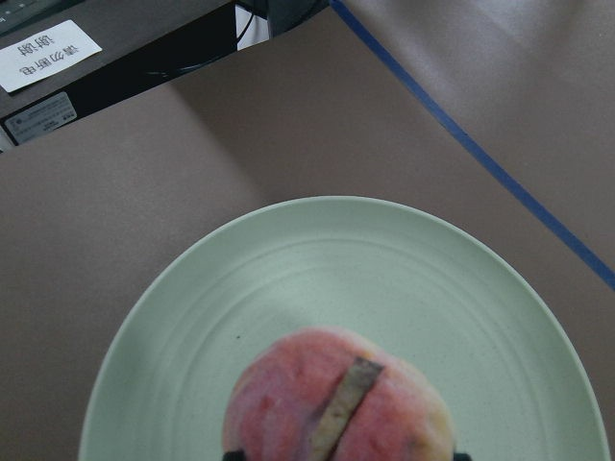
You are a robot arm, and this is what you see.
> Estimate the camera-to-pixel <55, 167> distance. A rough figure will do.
27 centimeters
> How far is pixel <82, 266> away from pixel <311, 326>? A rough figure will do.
13 centimeters
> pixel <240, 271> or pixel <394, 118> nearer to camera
Pixel <240, 271>
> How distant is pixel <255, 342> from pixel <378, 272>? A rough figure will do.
8 centimeters
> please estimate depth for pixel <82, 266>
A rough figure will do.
25 centimeters
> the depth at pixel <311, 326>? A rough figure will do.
24 centimeters
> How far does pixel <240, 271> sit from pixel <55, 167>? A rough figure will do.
14 centimeters
